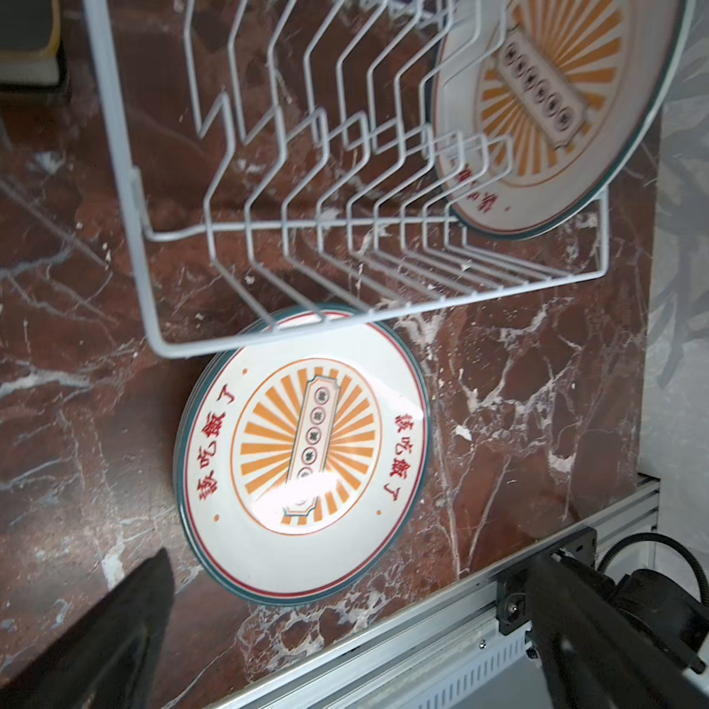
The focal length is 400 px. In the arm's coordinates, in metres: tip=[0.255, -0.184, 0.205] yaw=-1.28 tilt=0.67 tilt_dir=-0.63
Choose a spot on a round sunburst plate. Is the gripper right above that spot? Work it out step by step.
Round sunburst plate: at (301, 454)
Going straight down, the gripper lands at: (193, 425)
Error right in the picture: about 0.079 m
Error up in the picture: about -0.035 m
Picture right, in the arm's axes = (cos(yaw), sin(yaw)) = (cos(-1.28), sin(-1.28)) = (0.287, -0.958)
Picture up, in the arm's axes = (-sin(yaw), cos(yaw)) = (0.958, 0.287)
Move = error right * picture right + error up * picture up = 0.079 * (0.287, -0.958) + (-0.035) * (0.958, 0.287) = (-0.011, -0.086) m
Goal = tip + move = (0.255, -0.184) + (-0.011, -0.086) = (0.244, -0.270) m
Length of the move = sqrt((-0.011)^2 + (-0.086)^2) = 0.087 m
Lined up (within 0.02 m)? 0.087 >= 0.02, so no
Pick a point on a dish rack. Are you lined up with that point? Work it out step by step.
Dish rack: at (353, 232)
Going straight down, the gripper lands at: (193, 425)
Error right in the picture: about 0.133 m
Error up in the picture: about 0.124 m
Picture right, in the arm's axes = (cos(yaw), sin(yaw)) = (cos(-1.28), sin(-1.28)) = (0.287, -0.958)
Picture up, in the arm's axes = (-sin(yaw), cos(yaw)) = (0.958, 0.287)
Move = error right * picture right + error up * picture up = 0.133 * (0.287, -0.958) + 0.124 * (0.958, 0.287) = (0.157, -0.092) m
Goal = tip + move = (0.255, -0.184) + (0.157, -0.092) = (0.412, -0.276) m
Length of the move = sqrt(0.157^2 + (-0.092)^2) = 0.182 m
Lined up (within 0.02 m)? 0.182 >= 0.02, so no
